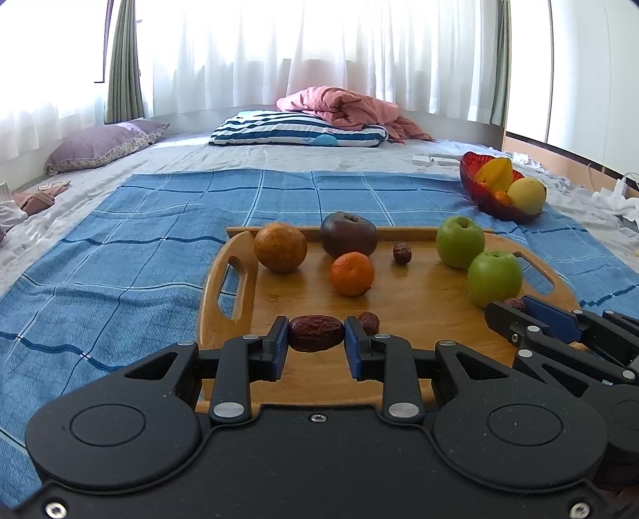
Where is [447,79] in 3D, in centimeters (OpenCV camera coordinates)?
(78.8, -105.4, 148.3)

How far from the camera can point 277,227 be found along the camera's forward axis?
29.2cm

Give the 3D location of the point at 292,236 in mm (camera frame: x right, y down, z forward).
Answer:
(-26, -14, 292)

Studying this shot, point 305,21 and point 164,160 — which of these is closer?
point 164,160

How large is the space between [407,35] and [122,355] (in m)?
1.893

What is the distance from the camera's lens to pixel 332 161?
2.722ft

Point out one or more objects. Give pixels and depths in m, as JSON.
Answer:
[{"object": "dark round fruit", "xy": [348, 234], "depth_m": 0.310}, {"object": "tangerine", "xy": [352, 274], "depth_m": 0.263}, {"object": "wooden tray", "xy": [419, 296], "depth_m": 0.281}, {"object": "red fruit bowl", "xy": [475, 188], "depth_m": 0.530}, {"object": "bed", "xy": [280, 160], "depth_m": 0.850}]

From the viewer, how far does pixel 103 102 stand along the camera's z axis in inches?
45.05

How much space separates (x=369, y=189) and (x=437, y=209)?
0.483 feet

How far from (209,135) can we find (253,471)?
1567mm

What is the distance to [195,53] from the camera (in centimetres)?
130.0

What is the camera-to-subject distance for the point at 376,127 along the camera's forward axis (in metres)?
1.096

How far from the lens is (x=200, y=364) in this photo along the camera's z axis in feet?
0.297

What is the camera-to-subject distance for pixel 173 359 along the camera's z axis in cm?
8.4

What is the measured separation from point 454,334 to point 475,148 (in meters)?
1.466

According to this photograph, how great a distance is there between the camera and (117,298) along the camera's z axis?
254 millimetres

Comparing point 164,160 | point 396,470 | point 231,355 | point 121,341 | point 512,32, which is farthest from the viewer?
point 512,32
